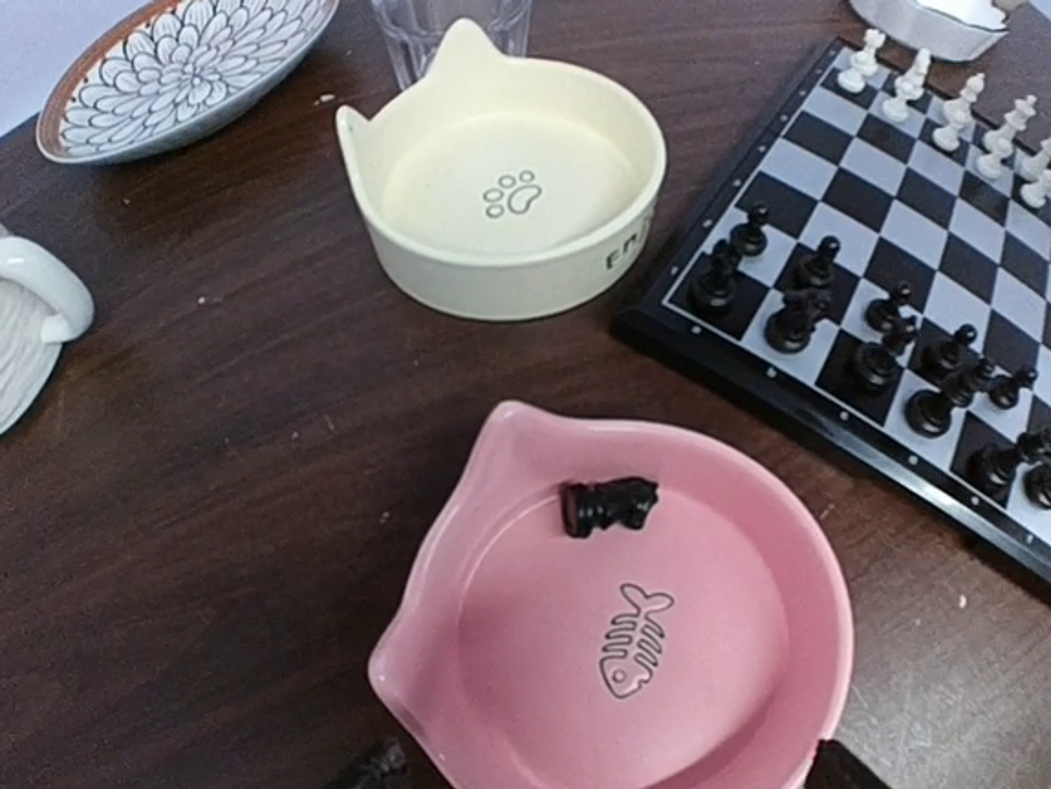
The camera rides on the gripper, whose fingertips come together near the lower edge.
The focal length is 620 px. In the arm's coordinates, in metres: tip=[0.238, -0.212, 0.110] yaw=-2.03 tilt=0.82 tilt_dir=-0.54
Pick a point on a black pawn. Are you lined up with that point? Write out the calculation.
Black pawn: pixel (755, 242)
Where the gripper would land if it went straight down: (585, 742)
Error right in the picture ~ 0.064 m
Error up in the picture ~ 0.181 m
Picture right, in the arm's axes = (cos(yaw), sin(yaw)) = (cos(-2.03), sin(-2.03)) = (-0.443, -0.896)
Picture up, in the arm's axes = (-sin(yaw), cos(yaw)) = (0.896, -0.443)
Move = error right * picture right + error up * picture up = 0.064 * (-0.443, -0.896) + 0.181 * (0.896, -0.443) = (0.134, -0.138) m
Goal = tip + move = (0.238, -0.212) + (0.134, -0.138) = (0.372, -0.350) m
Length of the move = sqrt(0.134**2 + (-0.138)**2) = 0.192 m
Lined up (within 0.02 m)? 0.192 >= 0.02, so no
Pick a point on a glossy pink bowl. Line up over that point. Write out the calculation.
Glossy pink bowl: pixel (625, 691)
Where the gripper would land if it went straight down: (585, 742)
Error right in the picture ~ 0.012 m
Error up in the picture ~ 0.016 m
Picture right, in the arm's axes = (cos(yaw), sin(yaw)) = (cos(-2.03), sin(-2.03)) = (-0.443, -0.896)
Picture up, in the arm's axes = (-sin(yaw), cos(yaw)) = (0.896, -0.443)
Move = error right * picture right + error up * picture up = 0.012 * (-0.443, -0.896) + 0.016 * (0.896, -0.443) = (0.009, -0.018) m
Goal = tip + move = (0.238, -0.212) + (0.009, -0.018) = (0.247, -0.230) m
Length of the move = sqrt(0.009**2 + (-0.018)**2) = 0.02012 m
Lined up before the move (within 0.02 m)? 0.02012 >= 0.02, so no
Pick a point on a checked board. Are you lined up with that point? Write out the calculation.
Checked board: pixel (995, 264)
Where the gripper would land if it went straight down: (585, 742)
Error right in the picture ~ 0.198 m
Error up in the picture ~ 0.199 m
Picture right, in the arm's axes = (cos(yaw), sin(yaw)) = (cos(-2.03), sin(-2.03)) = (-0.443, -0.896)
Picture up, in the arm's axes = (-sin(yaw), cos(yaw)) = (0.896, -0.443)
Move = error right * picture right + error up * picture up = 0.198 * (-0.443, -0.896) + 0.199 * (0.896, -0.443) = (0.091, -0.266) m
Goal = tip + move = (0.238, -0.212) + (0.091, -0.266) = (0.329, -0.478) m
Length of the move = sqrt(0.091**2 + (-0.266)**2) = 0.281 m
Lined up (within 0.02 m)? 0.281 >= 0.02, so no
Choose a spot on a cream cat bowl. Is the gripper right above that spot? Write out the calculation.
Cream cat bowl: pixel (506, 182)
Where the gripper would land if it went straight down: (585, 742)
Error right in the picture ~ -0.039 m
Error up in the picture ~ 0.221 m
Picture right, in the arm's axes = (cos(yaw), sin(yaw)) = (cos(-2.03), sin(-2.03)) = (-0.443, -0.896)
Picture up, in the arm's axes = (-sin(yaw), cos(yaw)) = (0.896, -0.443)
Move = error right * picture right + error up * picture up = -0.039 * (-0.443, -0.896) + 0.221 * (0.896, -0.443) = (0.215, -0.063) m
Goal = tip + move = (0.238, -0.212) + (0.215, -0.063) = (0.453, -0.275) m
Length of the move = sqrt(0.215**2 + (-0.063)**2) = 0.224 m
Lined up (within 0.02 m)? 0.224 >= 0.02, so no
